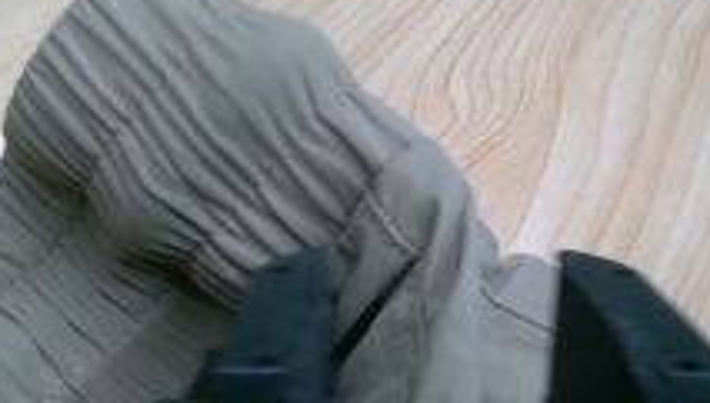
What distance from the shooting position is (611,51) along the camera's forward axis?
10.80 inches

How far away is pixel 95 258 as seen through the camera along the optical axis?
15.7 cm

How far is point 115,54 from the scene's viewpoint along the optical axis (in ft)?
0.422

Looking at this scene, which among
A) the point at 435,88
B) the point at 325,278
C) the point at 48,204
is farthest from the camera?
the point at 435,88

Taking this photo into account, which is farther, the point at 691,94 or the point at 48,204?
the point at 691,94

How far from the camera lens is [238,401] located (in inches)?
2.81

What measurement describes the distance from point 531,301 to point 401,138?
76mm

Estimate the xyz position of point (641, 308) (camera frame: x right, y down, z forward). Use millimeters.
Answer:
(35, 13, 86)

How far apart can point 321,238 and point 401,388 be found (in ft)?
0.131

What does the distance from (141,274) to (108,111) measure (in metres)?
0.041

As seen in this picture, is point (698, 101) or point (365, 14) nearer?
point (365, 14)

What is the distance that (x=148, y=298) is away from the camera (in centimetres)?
15.7

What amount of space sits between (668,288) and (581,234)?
0.103ft

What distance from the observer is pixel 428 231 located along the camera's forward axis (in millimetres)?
115

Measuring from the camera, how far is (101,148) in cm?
13.1

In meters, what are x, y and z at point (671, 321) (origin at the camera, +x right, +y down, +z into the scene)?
(0.037, 0.014, 0.082)

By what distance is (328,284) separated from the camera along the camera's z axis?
9.7 cm

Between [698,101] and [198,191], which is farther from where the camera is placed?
[698,101]

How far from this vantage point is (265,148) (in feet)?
0.415

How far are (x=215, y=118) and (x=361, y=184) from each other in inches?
1.09

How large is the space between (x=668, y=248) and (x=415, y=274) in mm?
144

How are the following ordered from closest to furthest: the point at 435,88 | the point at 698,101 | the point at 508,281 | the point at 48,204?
the point at 48,204
the point at 508,281
the point at 435,88
the point at 698,101

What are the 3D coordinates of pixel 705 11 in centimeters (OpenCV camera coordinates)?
(14.9, -8.1, 31.3)
